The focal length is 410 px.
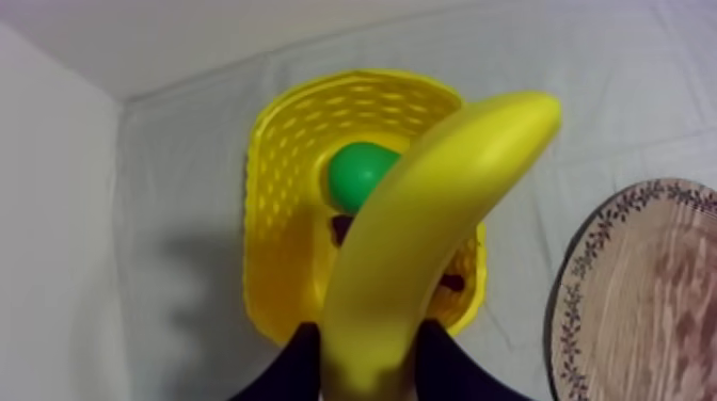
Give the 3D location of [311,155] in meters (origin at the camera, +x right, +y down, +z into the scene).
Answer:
(-0.047, -0.050, 0.414)

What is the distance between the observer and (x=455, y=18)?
46.0 centimetres

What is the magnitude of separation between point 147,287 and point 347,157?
29.3cm

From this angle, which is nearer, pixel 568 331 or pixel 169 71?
pixel 568 331

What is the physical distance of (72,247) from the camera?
386 millimetres

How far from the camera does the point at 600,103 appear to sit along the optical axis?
1.344ft

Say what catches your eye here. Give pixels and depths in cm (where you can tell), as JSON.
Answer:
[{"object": "wooden board", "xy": [640, 288], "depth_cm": 36.0}, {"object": "yellow basket", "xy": [282, 213], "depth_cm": 37.7}, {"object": "green round fruit", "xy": [357, 175], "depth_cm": 37.5}, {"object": "banana", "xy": [427, 235]}]

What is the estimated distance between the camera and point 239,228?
445 millimetres

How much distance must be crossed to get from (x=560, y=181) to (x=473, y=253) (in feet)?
0.53

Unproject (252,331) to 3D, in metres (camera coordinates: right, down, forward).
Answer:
(-0.113, 0.136, 0.420)

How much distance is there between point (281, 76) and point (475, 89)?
0.23 meters

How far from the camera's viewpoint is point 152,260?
45.4 centimetres

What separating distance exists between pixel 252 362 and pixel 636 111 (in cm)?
52.6

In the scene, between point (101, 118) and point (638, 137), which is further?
point (101, 118)

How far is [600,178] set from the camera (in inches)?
15.54

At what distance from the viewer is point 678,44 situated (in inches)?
15.81

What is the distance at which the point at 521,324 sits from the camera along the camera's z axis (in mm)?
381
